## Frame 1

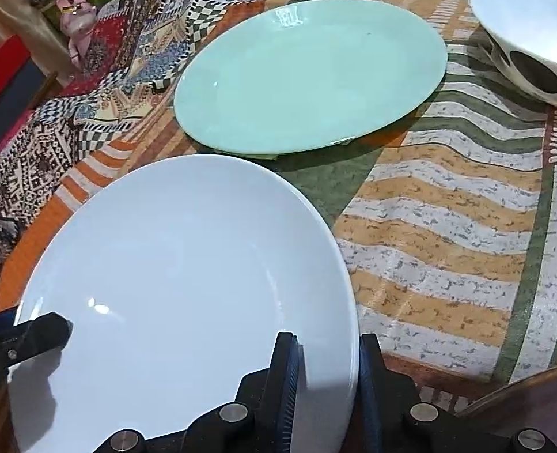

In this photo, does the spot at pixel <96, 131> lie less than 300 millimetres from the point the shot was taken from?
No

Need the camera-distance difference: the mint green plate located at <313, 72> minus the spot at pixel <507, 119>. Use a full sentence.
Measured from the camera, the mint green plate located at <313, 72> sits behind the spot at pixel <507, 119> by 71 millimetres.

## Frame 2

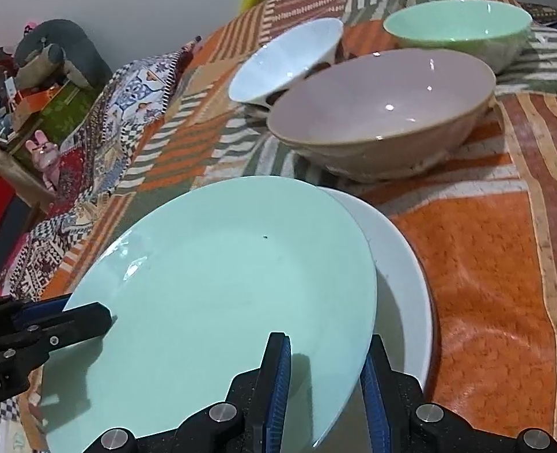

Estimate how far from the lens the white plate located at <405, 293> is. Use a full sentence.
The depth of the white plate located at <405, 293> is 152 millimetres.

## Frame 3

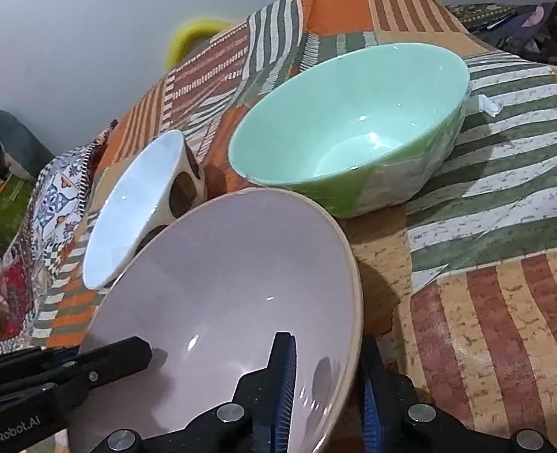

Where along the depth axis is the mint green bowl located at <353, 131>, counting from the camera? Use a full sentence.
The picture puts the mint green bowl located at <353, 131> at a depth of 239 millimetres.

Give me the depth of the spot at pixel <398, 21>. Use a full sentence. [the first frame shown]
The distance from the camera to the spot at pixel <398, 21> comes out to 222 millimetres.

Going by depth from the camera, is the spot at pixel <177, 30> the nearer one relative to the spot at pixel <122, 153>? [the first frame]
No

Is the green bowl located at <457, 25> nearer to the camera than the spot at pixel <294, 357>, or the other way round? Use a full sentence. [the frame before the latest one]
Comparing the spot at pixel <294, 357> and the green bowl located at <457, 25>, the smaller distance from the camera belongs to the spot at pixel <294, 357>.

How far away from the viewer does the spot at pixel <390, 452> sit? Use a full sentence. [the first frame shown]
The camera is separated from the spot at pixel <390, 452> by 62 millimetres.

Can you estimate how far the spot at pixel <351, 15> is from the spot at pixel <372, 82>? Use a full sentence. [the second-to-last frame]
The 3D distance between the spot at pixel <372, 82> and the spot at pixel <351, 15> comes to 364 millimetres.

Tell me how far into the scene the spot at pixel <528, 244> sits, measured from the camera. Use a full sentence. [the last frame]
The camera is separated from the spot at pixel <528, 244> by 114 millimetres.

